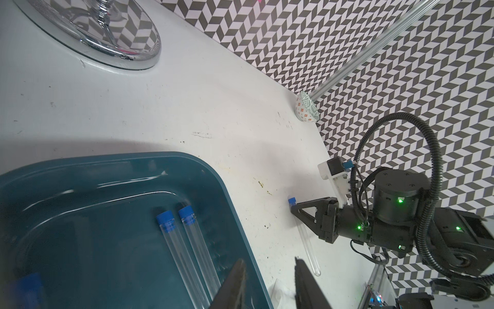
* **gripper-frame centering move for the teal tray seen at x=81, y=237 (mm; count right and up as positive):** -156, -35
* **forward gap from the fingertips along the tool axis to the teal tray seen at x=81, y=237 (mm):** 45
